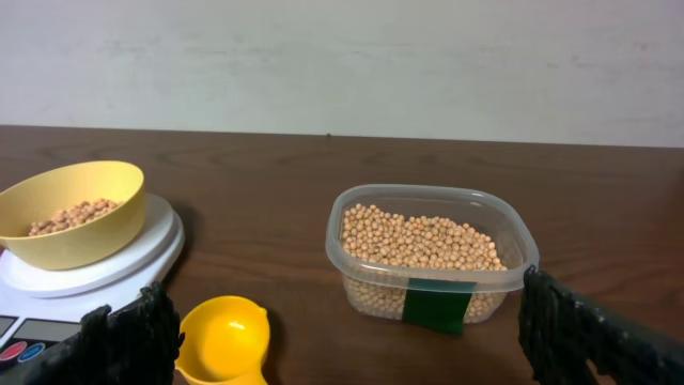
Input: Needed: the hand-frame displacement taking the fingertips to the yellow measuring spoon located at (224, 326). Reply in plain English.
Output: The move is 85mm left, 126mm down and 118mm forward.
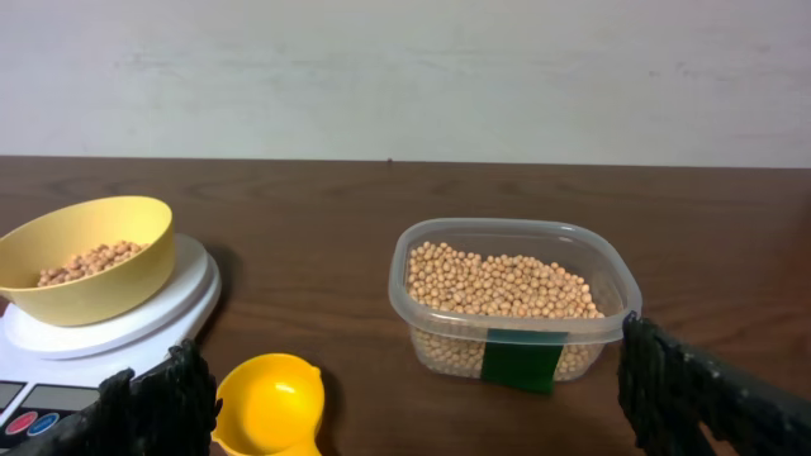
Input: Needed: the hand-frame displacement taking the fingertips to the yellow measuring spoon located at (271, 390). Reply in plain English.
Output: The move is 82mm left, 129mm down and 118mm forward.
